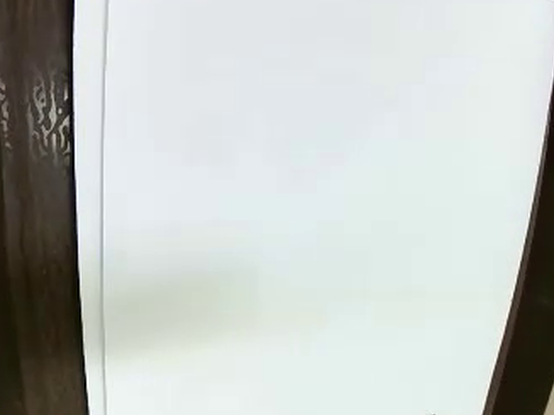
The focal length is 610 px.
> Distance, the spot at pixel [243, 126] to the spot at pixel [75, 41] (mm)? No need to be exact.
That's roughly 61 millimetres.
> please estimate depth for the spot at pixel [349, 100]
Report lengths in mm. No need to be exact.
It's about 215 millimetres away.
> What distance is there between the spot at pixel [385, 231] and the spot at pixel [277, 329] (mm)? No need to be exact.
Best guess: 59 millimetres.
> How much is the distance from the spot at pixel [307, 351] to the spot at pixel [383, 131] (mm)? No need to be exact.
Approximately 90 millimetres.
